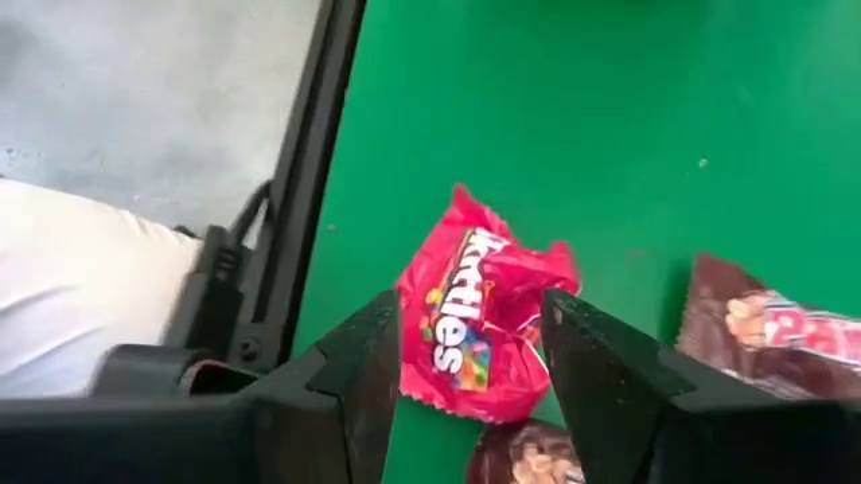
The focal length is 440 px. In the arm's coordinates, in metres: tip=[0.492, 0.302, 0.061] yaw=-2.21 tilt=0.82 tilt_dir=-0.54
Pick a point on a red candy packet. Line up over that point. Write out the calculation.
Red candy packet: at (474, 320)
Spot straight below the gripper: (471, 341)
Gap right in the image ≈ 0.001 m
Gap up in the image ≈ 0.006 m
Image right, in the arm's axes = (cos(yaw), sin(yaw)) = (cos(-2.21), sin(-2.21)) = (-0.597, -0.803)
Image up, in the arm's axes = (-sin(yaw), cos(yaw)) = (0.803, -0.597)
Move = gap right × image right + gap up × image up = 0.001 × (-0.597, -0.803) + 0.006 × (0.803, -0.597) = (0.004, -0.004) m
New position = tip + move = (0.492, 0.302) + (0.004, -0.004) = (0.496, 0.298) m
Distance to move = √(0.004² + (-0.004)²) = 0.006 m
Lined up to begin with (within 0.02 m)? 0.006 < 0.02, so yes
